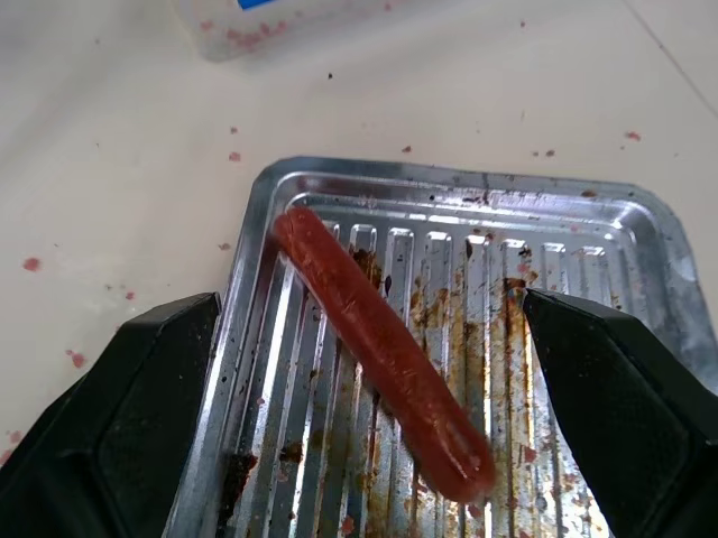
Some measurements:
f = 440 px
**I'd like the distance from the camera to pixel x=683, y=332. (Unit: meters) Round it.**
0.13 meters

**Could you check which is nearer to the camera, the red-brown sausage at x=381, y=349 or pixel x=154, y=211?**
the red-brown sausage at x=381, y=349

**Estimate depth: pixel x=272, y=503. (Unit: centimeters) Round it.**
11 centimeters

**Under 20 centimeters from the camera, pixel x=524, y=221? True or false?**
true

